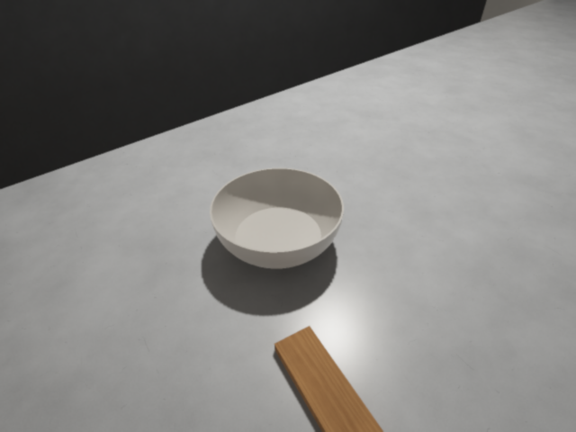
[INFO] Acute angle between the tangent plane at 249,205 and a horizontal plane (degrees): 50
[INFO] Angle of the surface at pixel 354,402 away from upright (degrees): 90
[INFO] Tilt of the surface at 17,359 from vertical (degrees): 90
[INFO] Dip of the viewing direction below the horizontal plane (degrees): 40
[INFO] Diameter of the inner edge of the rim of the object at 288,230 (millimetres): 114
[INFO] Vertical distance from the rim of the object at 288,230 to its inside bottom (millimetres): 37
